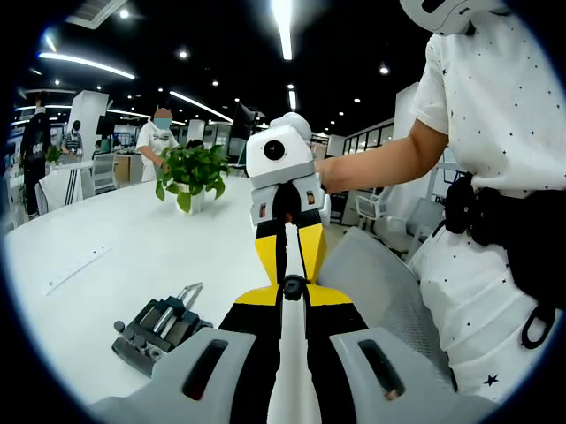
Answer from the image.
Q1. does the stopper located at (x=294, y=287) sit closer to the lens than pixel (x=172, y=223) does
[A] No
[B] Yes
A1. B

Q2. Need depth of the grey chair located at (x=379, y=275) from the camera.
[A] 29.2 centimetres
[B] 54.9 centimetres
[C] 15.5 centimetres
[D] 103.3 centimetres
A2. A

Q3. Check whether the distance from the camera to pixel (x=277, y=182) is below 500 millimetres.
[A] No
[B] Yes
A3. B

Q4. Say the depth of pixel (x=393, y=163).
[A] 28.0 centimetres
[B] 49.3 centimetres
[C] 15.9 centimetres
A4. A

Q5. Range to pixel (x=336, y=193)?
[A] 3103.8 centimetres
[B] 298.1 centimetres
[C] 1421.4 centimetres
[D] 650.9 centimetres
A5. B

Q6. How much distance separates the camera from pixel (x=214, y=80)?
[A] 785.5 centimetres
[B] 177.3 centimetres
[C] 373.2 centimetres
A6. C

